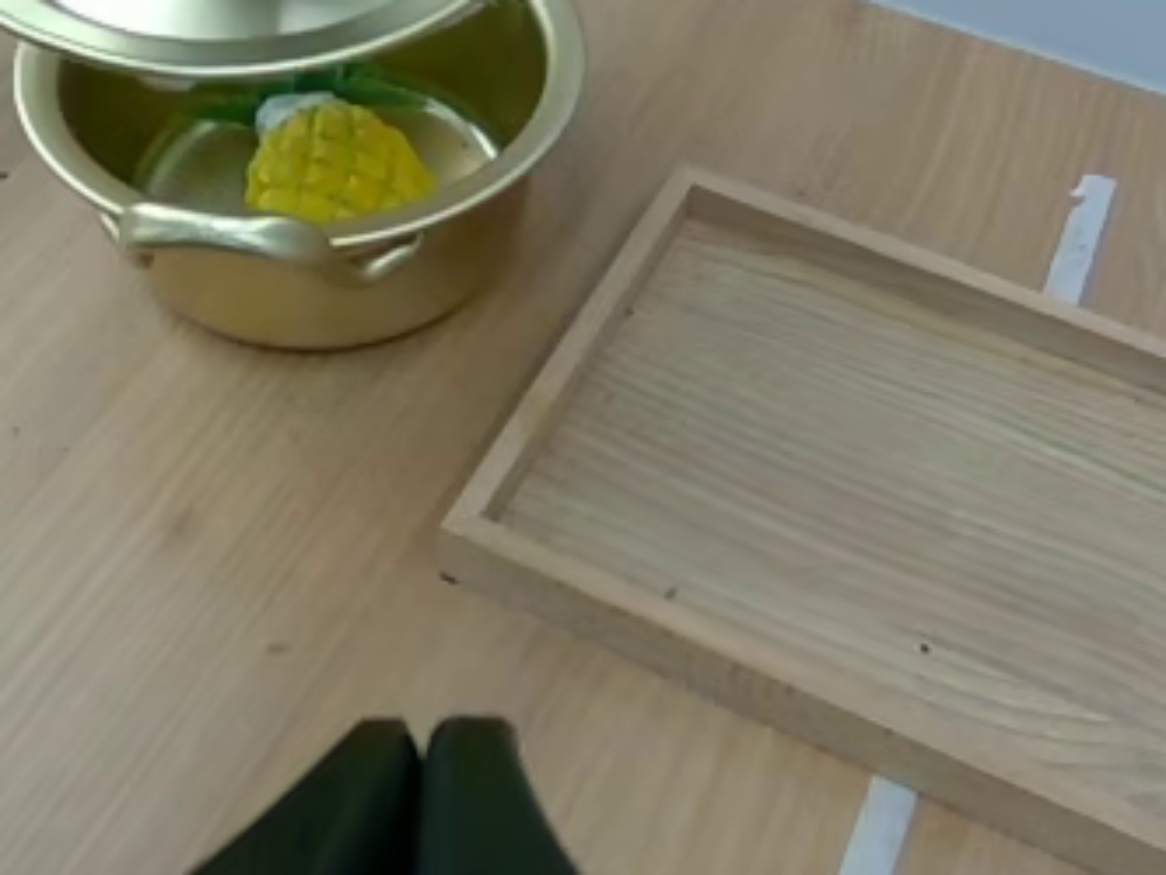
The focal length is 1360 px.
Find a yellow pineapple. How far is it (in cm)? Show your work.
Location: (330, 162)
Edge pixels: (249, 174), (410, 144)
Size in the image = √((410 − 249)² + (174 − 144)²) = 164 px
Physical size ≈ 4.8 cm
Distance from the camera = focal length × physical size ÷ size in the image = 1360 × 4.8 ÷ 164 = 39.8 cm
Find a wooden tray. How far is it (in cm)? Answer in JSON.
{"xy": [1139, 600], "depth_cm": 37.1}
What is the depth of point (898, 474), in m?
0.39
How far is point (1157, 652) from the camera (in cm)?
36.1
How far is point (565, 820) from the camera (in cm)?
33.5
